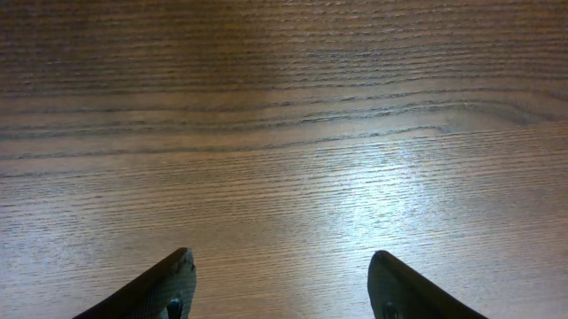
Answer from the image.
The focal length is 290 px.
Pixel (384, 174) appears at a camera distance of 15.4 centimetres.
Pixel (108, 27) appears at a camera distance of 11.1 centimetres.
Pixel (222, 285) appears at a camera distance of 17.8 centimetres.
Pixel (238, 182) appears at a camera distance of 14.7 centimetres.
